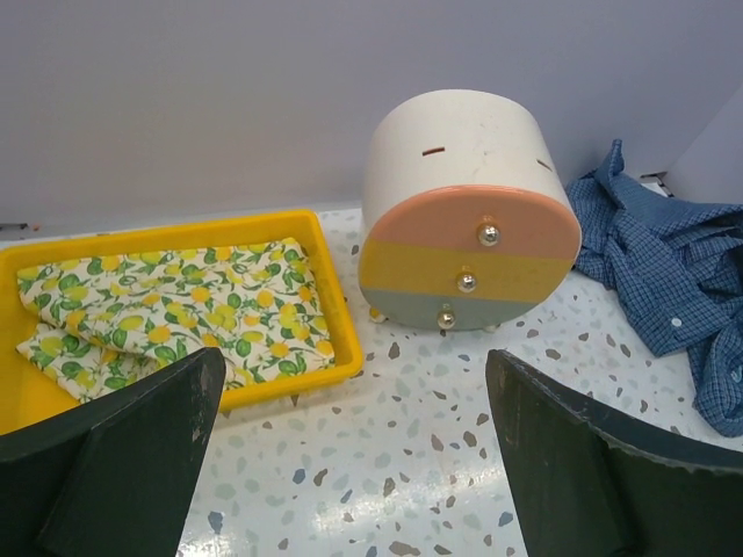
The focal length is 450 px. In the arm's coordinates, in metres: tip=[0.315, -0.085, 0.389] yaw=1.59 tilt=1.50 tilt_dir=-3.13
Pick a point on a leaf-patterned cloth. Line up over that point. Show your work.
Leaf-patterned cloth: pixel (174, 302)
Spot straight below the gripper: (318, 537)
Error right in the image ≈ -0.182 m
Error up in the image ≈ 0.224 m
Image right, in the arm's axes = (cos(yaw), sin(yaw)) = (cos(1.59), sin(1.59)) = (-0.019, 1.000)
Image up, in the arm's axes = (-sin(yaw), cos(yaw)) = (-1.000, -0.019)
Move = error right × image right + error up × image up = -0.182 × (-0.019, 1.000) + 0.224 × (-1.000, -0.019) = (-0.221, -0.186) m
Goal = tip + move = (0.315, -0.085) + (-0.221, -0.186) = (0.094, -0.271) m
Distance to move = √((-0.221)² + (-0.186)²) = 0.289 m
Lined up already (within 0.02 m)? 0.289 ≥ 0.02, so no
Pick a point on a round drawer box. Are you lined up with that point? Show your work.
Round drawer box: pixel (464, 151)
Spot straight below the gripper: (318, 537)
Error right in the image ≈ 0.110 m
Error up in the image ≈ 0.294 m
Image right, in the arm's axes = (cos(yaw), sin(yaw)) = (cos(1.59), sin(1.59)) = (-0.019, 1.000)
Image up, in the arm's axes = (-sin(yaw), cos(yaw)) = (-1.000, -0.019)
Move = error right × image right + error up × image up = 0.110 × (-0.019, 1.000) + 0.294 × (-1.000, -0.019) = (-0.296, 0.104) m
Goal = tip + move = (0.315, -0.085) + (-0.296, 0.104) = (0.019, 0.019) m
Distance to move = √((-0.296)² + 0.104²) = 0.314 m
Lined up (within 0.02 m)? 0.314 ≥ 0.02, so no
